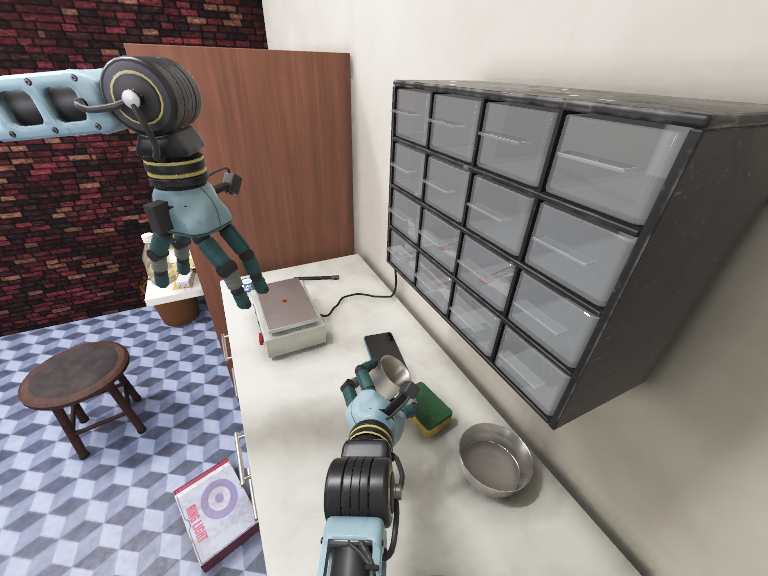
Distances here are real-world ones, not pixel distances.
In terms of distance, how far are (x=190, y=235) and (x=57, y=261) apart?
7.387 feet

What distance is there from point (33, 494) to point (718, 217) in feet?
6.783

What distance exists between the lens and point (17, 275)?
188.1cm

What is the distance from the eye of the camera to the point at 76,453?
142.5cm

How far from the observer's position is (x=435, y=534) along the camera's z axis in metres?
0.504

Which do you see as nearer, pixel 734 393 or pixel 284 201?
pixel 734 393

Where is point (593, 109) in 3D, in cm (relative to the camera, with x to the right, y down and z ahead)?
(15.5, -13.2, 25.2)

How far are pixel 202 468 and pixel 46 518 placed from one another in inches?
20.06

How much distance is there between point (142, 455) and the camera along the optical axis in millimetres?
1426

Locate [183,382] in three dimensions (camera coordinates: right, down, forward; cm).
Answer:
(-103.1, 48.6, 175.1)

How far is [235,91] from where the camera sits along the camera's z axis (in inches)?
34.65

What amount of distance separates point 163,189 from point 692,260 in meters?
0.512

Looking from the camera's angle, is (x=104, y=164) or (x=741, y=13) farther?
(x=104, y=164)

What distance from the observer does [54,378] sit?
4.220 feet

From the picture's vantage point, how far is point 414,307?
0.949 m

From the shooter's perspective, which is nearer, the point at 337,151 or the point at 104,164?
the point at 337,151

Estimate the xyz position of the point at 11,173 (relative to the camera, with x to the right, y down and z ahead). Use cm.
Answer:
(-182.3, -56.0, 166.5)

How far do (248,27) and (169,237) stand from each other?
1936mm

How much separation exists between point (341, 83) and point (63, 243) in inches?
76.07

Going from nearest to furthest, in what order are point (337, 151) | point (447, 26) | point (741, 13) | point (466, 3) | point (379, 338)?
point (741, 13) → point (466, 3) → point (447, 26) → point (379, 338) → point (337, 151)

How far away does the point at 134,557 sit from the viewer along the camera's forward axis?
3.727 feet

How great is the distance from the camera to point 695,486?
0.395 metres

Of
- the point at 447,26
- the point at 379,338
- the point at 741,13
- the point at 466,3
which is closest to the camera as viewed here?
the point at 741,13
